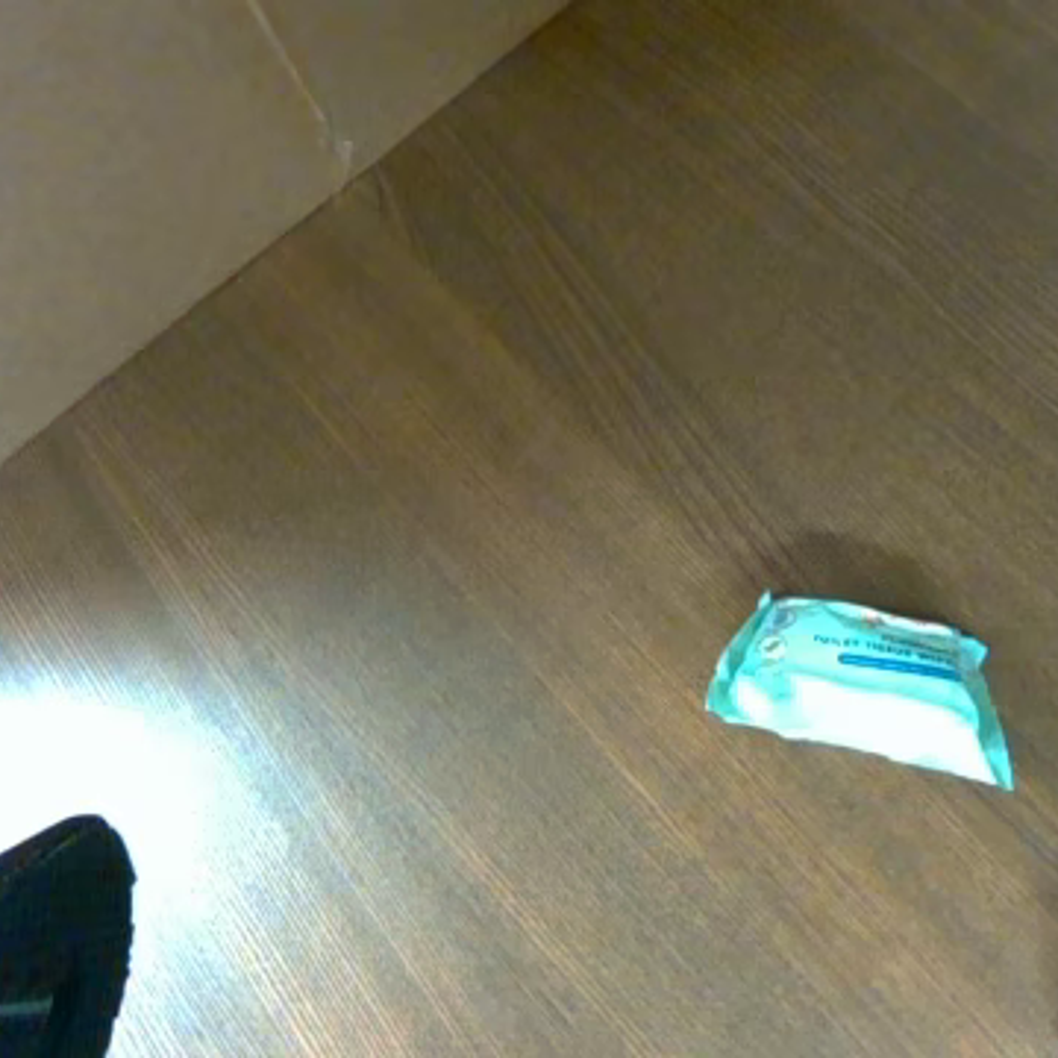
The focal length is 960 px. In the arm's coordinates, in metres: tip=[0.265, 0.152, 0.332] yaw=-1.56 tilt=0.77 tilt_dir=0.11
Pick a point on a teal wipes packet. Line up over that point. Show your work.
Teal wipes packet: pixel (853, 677)
Where the gripper would land: (730, 845)
Offset right in the image ≈ 0.052 m
Offset up in the image ≈ 0.065 m
Image right, in the arm's axes = (cos(yaw), sin(yaw)) = (cos(-1.56), sin(-1.56)) = (0.011, -1.000)
Image up, in the arm's axes = (-sin(yaw), cos(yaw)) = (1.000, 0.011)
Move = offset right × image right + offset up × image up = 0.052 × (0.011, -1.000) + 0.065 × (1.000, 0.011) = (0.066, -0.051) m
Goal = tip + move = (0.265, 0.152) + (0.066, -0.051) = (0.331, 0.101) m
Length of the move = √(0.066² + (-0.051)²) = 0.083 m
Lined up before the move (within 0.02 m)? 0.083 ≥ 0.02, so no
